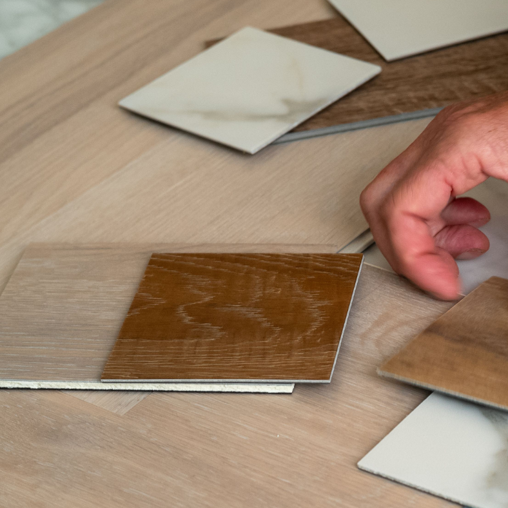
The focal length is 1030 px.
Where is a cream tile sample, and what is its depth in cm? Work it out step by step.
Location: (250, 88)
Edges: (122, 106), (380, 69)
Apparent span = sqrt((380 - 122)^2 + (106 - 69)^2) = 261 px
True span: about 14.5 cm
Depth = focal length * true span / apparent span = 1030 * 14.5 / 261 = 57.2 cm
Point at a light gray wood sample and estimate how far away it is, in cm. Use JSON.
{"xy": [77, 320], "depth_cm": 43.5}
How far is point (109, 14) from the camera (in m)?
0.66
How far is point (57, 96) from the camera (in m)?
0.59
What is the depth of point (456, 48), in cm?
60.9
